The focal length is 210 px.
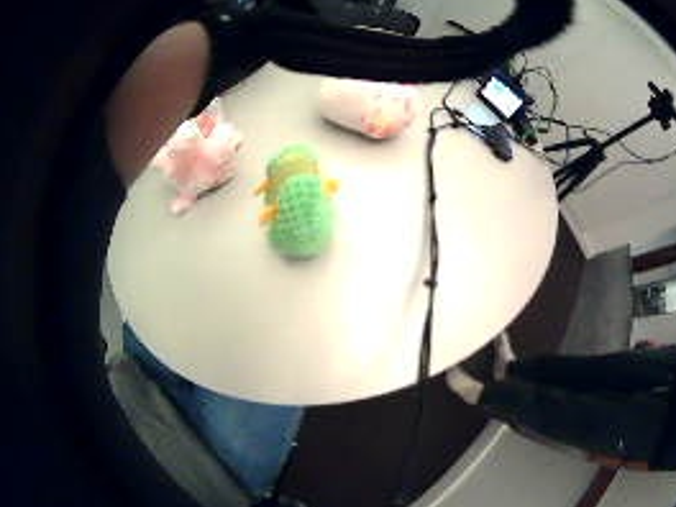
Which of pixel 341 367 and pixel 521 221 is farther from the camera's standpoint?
pixel 521 221

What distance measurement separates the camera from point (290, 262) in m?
0.223

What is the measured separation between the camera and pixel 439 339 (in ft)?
0.660

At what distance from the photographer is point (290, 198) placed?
0.155 metres

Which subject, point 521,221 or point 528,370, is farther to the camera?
point 528,370

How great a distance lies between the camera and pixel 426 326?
19.6 centimetres

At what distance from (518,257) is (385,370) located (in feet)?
0.852

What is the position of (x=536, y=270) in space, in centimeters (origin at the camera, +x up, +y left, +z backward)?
(-2.4, -31.5, -23.0)

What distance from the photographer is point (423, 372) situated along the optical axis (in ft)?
0.591

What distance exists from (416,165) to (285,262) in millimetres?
221

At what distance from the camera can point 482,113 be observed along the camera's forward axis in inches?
13.38

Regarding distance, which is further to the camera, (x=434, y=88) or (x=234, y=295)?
(x=434, y=88)

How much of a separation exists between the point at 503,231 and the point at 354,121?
273 millimetres

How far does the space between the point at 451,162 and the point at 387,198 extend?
14.3cm

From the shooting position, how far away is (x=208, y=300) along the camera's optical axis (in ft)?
0.680

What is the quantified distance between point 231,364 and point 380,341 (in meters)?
0.160

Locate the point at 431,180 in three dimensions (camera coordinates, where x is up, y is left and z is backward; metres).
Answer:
(0.101, -0.121, -0.252)

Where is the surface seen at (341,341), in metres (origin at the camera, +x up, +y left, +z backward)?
(-0.087, -0.001, -0.197)

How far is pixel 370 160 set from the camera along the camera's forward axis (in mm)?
270

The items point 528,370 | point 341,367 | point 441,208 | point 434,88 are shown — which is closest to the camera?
point 341,367

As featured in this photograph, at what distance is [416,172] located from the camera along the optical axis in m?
0.268

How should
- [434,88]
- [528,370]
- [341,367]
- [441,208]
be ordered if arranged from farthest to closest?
[528,370] > [434,88] > [441,208] > [341,367]

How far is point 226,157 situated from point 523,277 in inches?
17.09
